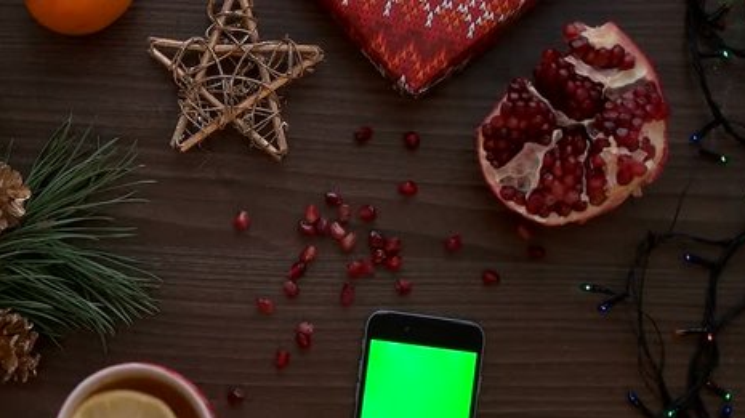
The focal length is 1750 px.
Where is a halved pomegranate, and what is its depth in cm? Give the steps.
Location: (577, 130)
Edge pixels: (511, 209), (641, 52)
Apparent span = √((641 − 511)² + (209 − 52)²) = 204 px
Actual span ≈ 10.5 cm
Distance from the camera = focal length × actual span / apparent span = 1750 × 10.5 / 204 = 90.1 cm
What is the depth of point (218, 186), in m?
0.946
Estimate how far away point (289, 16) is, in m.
0.950
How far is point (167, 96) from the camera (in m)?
0.949
